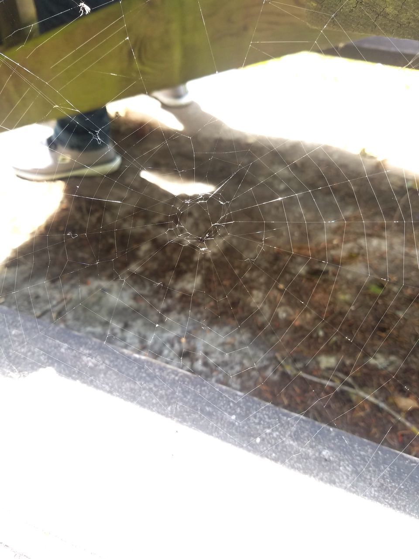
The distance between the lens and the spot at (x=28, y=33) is 0.935 m.
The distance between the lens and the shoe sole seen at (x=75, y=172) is 1.060 m.
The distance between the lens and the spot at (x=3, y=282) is 1.174 m.
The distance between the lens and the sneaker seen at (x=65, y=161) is 1.058 m.
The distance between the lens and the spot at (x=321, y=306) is 1.016 m.
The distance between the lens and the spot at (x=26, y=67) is 0.974 m.
